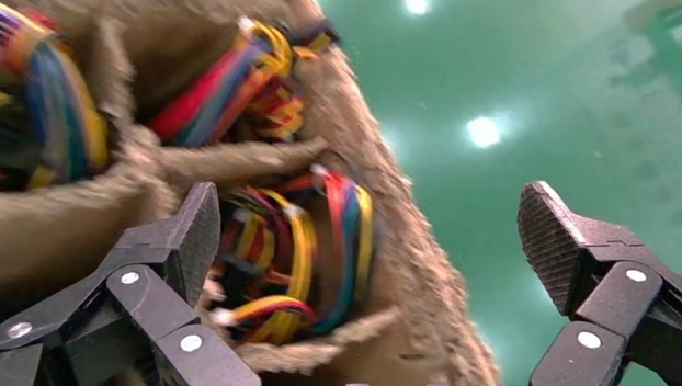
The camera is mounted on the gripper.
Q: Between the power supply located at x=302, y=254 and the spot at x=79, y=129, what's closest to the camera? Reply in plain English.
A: Of the power supply located at x=302, y=254 and the spot at x=79, y=129, the lower depth value goes to the spot at x=79, y=129.
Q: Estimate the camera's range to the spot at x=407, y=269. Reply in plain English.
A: The spot at x=407, y=269 lies at roughly 22.0 cm from the camera.
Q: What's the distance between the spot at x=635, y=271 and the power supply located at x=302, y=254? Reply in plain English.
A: As the crow flies, the spot at x=635, y=271 to the power supply located at x=302, y=254 is 15.0 cm.
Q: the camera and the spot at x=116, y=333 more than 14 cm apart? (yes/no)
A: no
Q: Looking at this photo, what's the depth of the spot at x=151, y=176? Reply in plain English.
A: Relative to the camera, the spot at x=151, y=176 sits at a depth of 18.3 cm.
